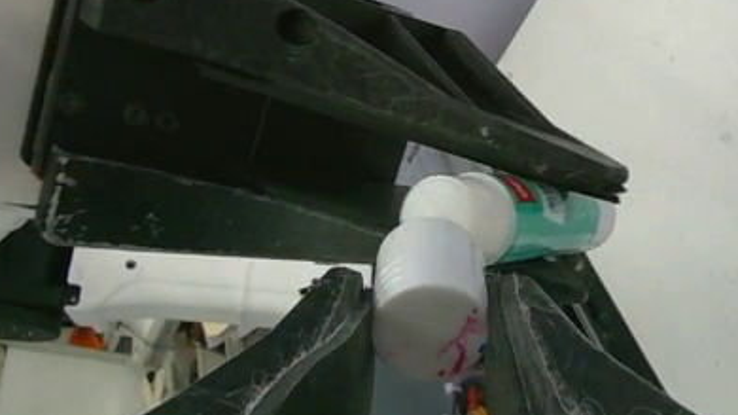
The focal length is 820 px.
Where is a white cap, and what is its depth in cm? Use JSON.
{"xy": [432, 266], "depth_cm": 13.3}
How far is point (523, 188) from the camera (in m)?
0.176
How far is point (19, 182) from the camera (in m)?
0.193
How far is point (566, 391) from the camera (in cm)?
8.7
